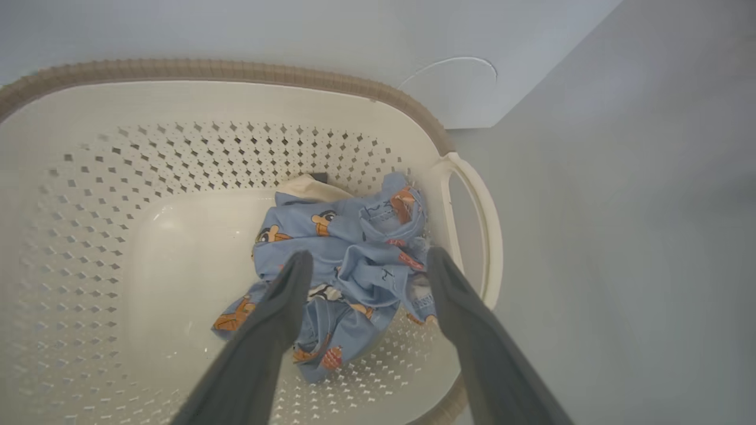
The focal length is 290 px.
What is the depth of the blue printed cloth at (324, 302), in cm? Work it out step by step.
Actual span: about 14.5 cm
Edges: (307, 200), (335, 367)
Apparent span = sqrt((335 - 307)^2 + (367 - 200)^2) = 169 px
Distance = focal length * actual span / apparent span = 290 * 14.5 / 169 = 24.9 cm
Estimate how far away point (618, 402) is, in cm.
32.6
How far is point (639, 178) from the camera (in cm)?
44.9
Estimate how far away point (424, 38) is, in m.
0.207
